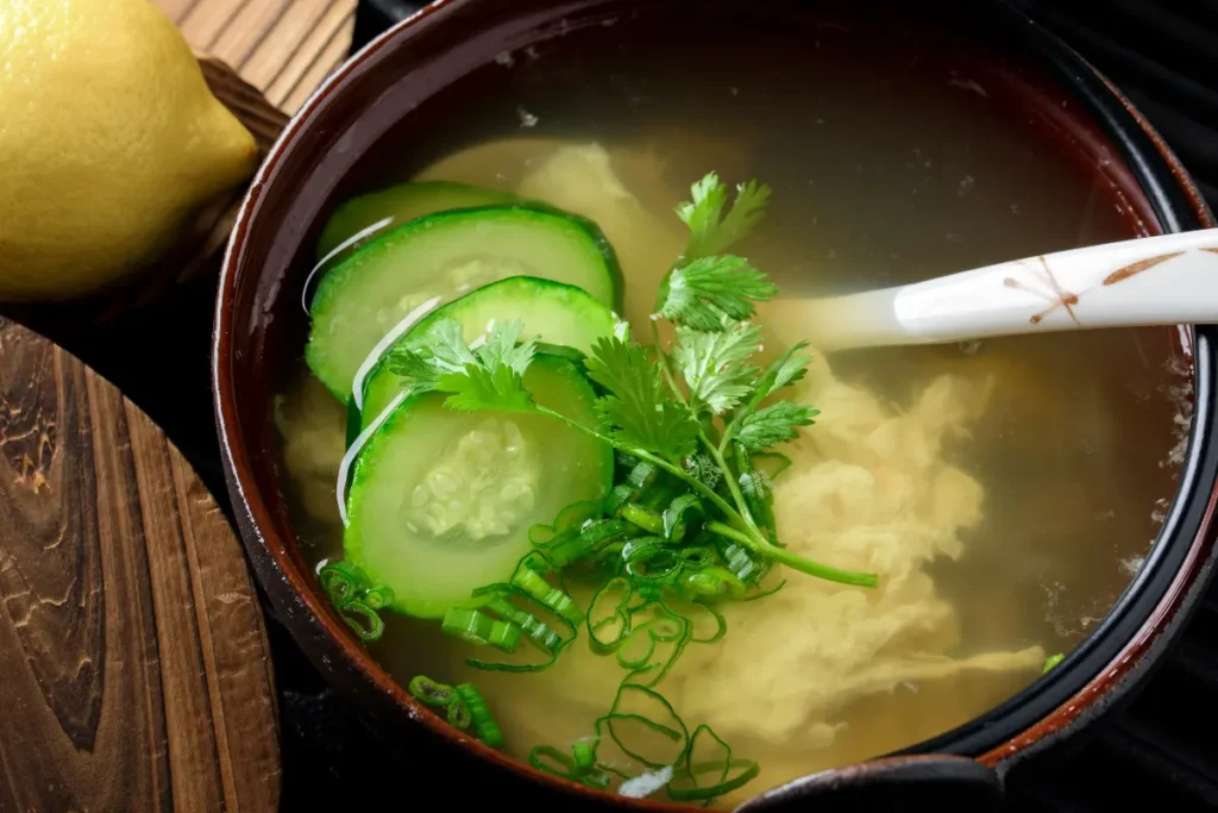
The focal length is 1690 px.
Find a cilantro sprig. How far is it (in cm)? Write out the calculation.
Pixel: (665, 386)
Opposite edges: (435, 323), (815, 414)
Size in the image = sqrt((815 - 435)^2 + (414 - 323)^2) = 391 px
Actual size ≈ 6.6 cm
Distance from the camera = focal length * actual size / size in the image = 1690 * 6.6 / 391 = 28.5 cm
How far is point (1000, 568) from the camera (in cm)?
30.4
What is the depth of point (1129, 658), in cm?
26.6
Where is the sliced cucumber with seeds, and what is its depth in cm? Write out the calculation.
Pixel: (446, 276)
Opposite edges: (312, 320), (595, 225)
Size in the image = sqrt((595 - 312)^2 + (320 - 225)^2) = 299 px
Actual size ≈ 5.3 cm
Distance from the camera = focal length * actual size / size in the image = 1690 * 5.3 / 299 = 30.0 cm
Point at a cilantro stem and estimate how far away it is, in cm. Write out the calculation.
Pixel: (732, 513)
Opposite edges: (538, 404), (873, 587)
Size in the image = sqrt((873 - 538)^2 + (587 - 404)^2) = 382 px
Actual size ≈ 6.3 cm
Distance from the camera = focal length * actual size / size in the image = 1690 * 6.3 / 382 = 27.9 cm
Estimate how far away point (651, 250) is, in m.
0.321
